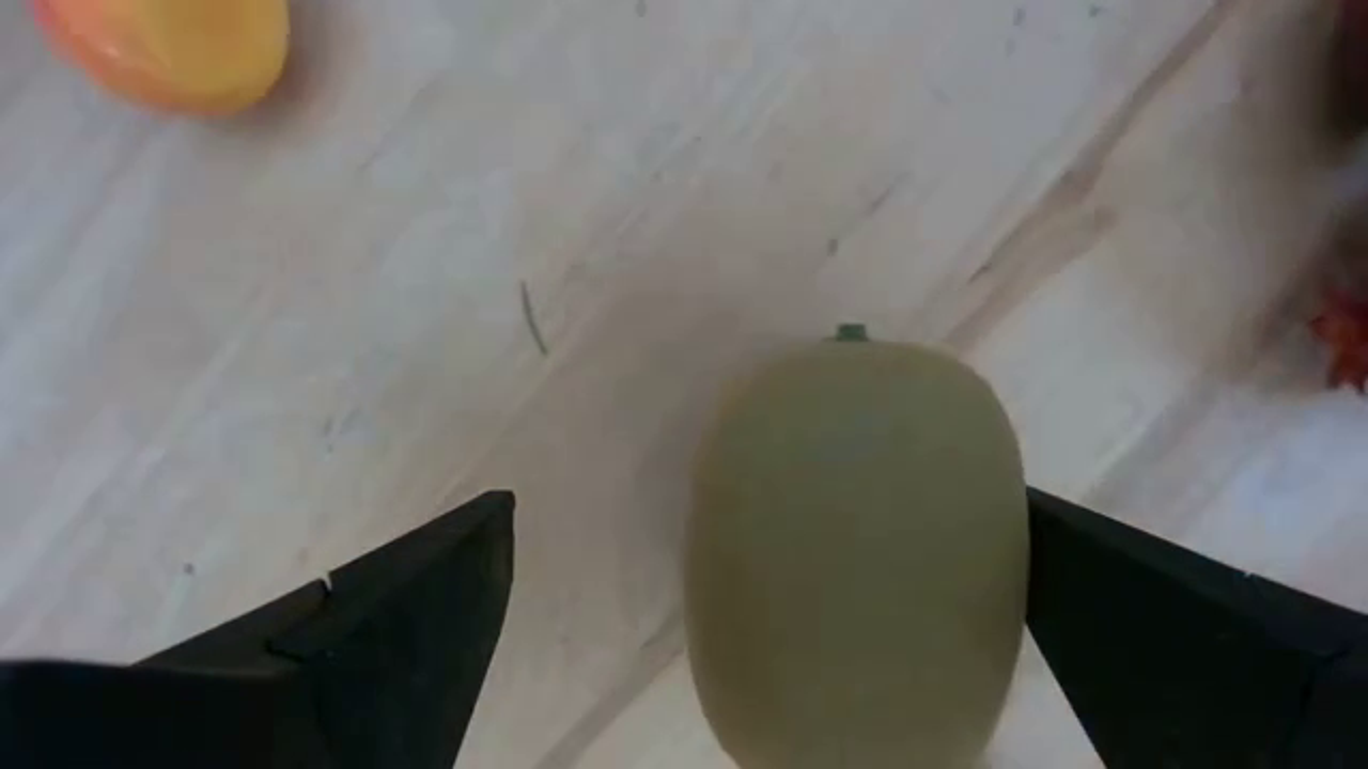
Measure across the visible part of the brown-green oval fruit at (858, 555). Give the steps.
True size ≈ 4.7 cm
Edge pixels: (687, 555), (1027, 555)
Size in pixels = 1027 − 687 = 340 px
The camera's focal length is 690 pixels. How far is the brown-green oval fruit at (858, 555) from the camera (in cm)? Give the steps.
Distance from the camera = focal length × true size / size in pixels = 690 × 4.7 / 340 = 9.5 cm
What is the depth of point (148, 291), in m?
0.12
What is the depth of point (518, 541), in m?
0.13
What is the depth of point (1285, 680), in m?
0.06
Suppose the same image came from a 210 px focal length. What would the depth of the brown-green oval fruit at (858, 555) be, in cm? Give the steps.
Distance from the camera = focal length × true size / size in pixels = 210 × 4.7 / 340 = 2.9 cm
